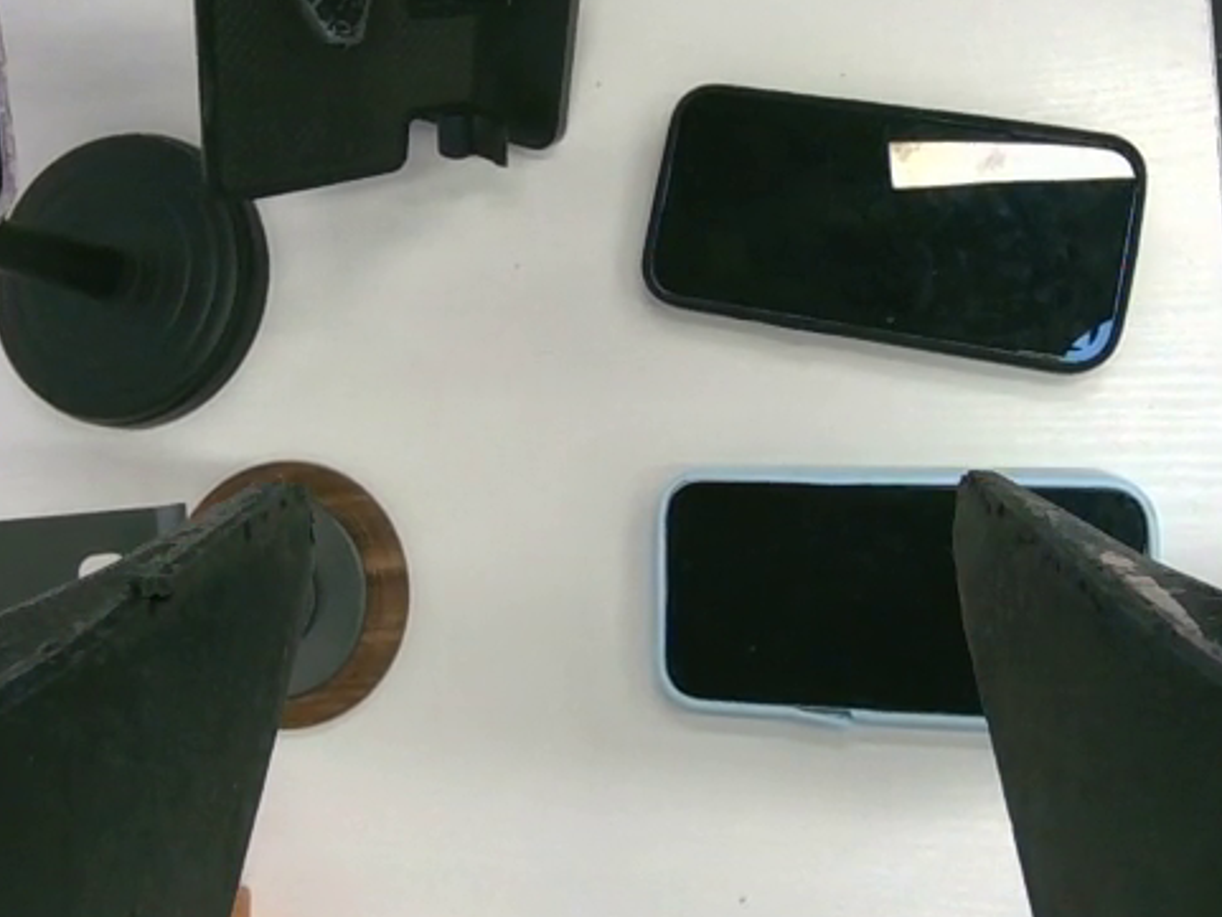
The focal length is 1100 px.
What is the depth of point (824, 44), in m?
0.369
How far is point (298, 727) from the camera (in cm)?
38.3
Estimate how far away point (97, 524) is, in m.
0.321
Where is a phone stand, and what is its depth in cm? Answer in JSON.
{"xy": [123, 257], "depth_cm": 40.6}
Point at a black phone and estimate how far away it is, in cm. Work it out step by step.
Position in the image: (811, 628)
Opposite edges: (820, 473), (820, 717)
Size in pixels = 717 - 473 = 244 px
True size: about 7.5 cm
Depth = focal length * true size / size in pixels = 1100 * 7.5 / 244 = 33.8 cm
